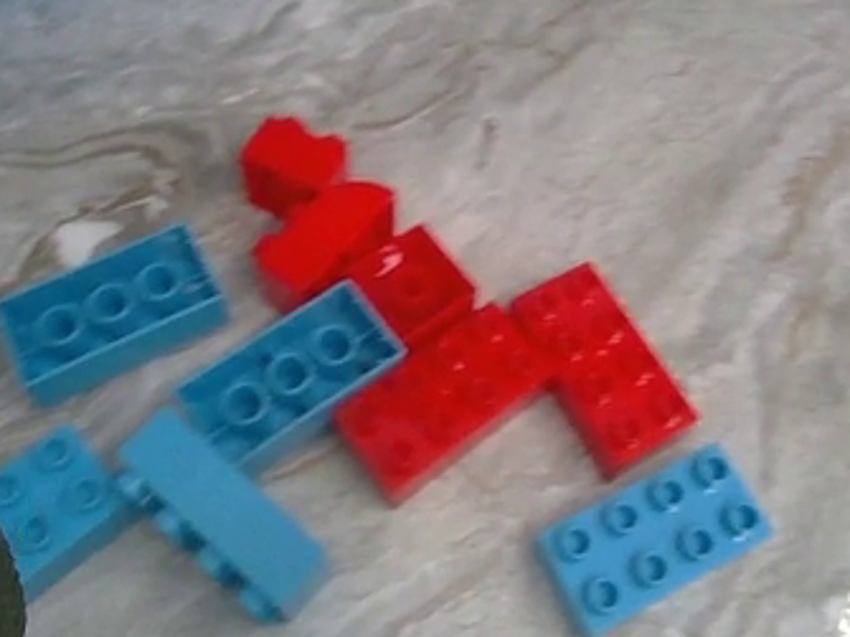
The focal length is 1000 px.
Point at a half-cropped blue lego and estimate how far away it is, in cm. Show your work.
Location: (620, 557)
Opposite edges: (556, 590), (747, 491)
Size in the image = √((747 - 556)² + (590 - 491)²) = 215 px
Actual size ≈ 6.6 cm
Distance = focal length × actual size / size in the image = 1000 × 6.6 / 215 = 30.7 cm
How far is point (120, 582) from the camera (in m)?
0.287
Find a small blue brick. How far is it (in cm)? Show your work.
Location: (85, 328)
Opposite edges: (10, 359), (211, 273)
Size in the image = √((211 - 10)² + (359 - 273)²) = 219 px
Actual size ≈ 6.5 cm
Distance = focal length × actual size / size in the image = 1000 × 6.5 / 219 = 29.7 cm
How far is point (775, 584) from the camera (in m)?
0.303
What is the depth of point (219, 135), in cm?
36.9
